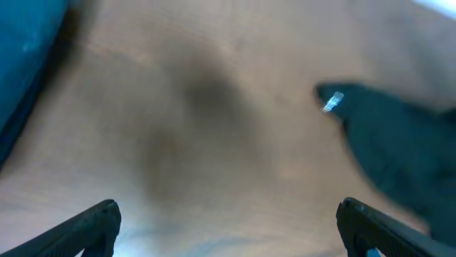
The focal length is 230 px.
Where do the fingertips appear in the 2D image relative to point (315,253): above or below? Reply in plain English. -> In the 2D image, the fingertips are above point (315,253).
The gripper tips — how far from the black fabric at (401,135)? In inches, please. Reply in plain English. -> Distance from the claw tips to the black fabric at (401,135) is estimated at 15.9 in.
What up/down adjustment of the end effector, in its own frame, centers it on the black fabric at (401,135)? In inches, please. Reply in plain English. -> The up/down move of the end effector in its own frame that lines it up with the black fabric at (401,135) is 4.2 in down.
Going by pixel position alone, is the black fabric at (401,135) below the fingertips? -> No.
